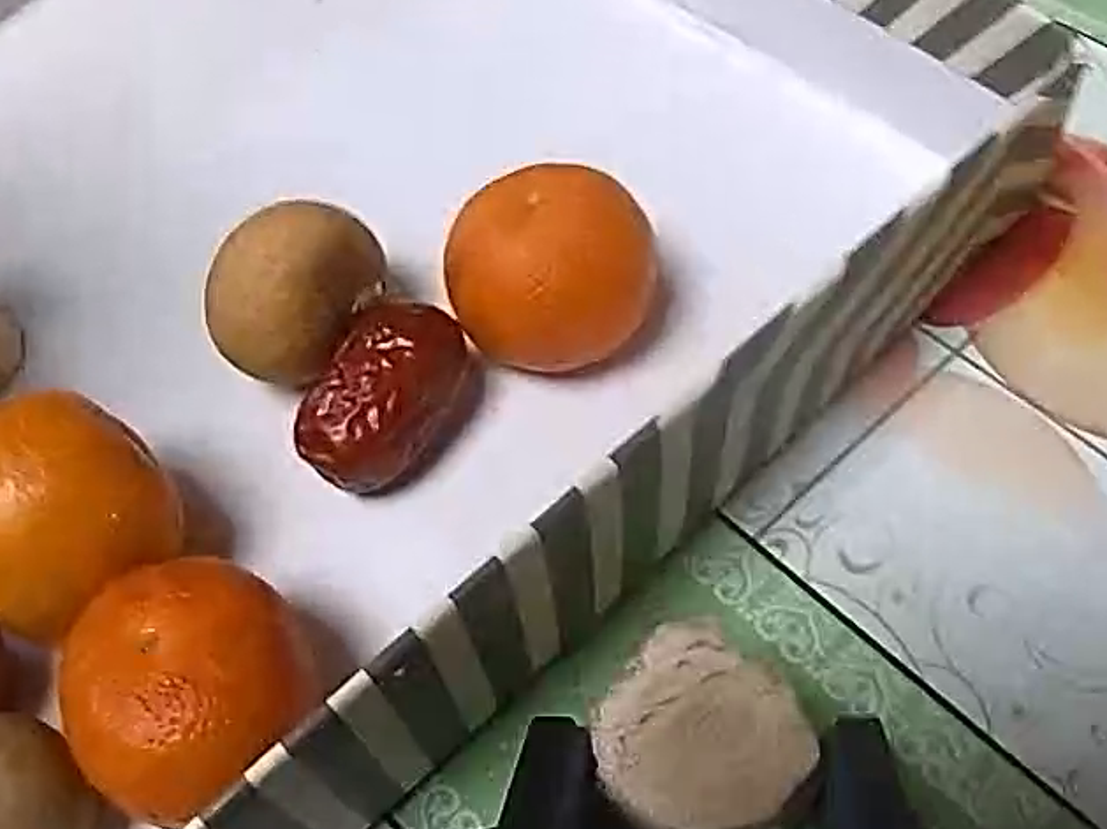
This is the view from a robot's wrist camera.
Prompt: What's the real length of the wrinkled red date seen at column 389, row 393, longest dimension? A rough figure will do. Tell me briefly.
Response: Somewhere around 3 cm.

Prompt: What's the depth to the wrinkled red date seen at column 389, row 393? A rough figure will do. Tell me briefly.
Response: Approximately 14 cm.

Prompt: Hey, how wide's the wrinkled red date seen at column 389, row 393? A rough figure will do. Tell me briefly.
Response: About 2 cm.

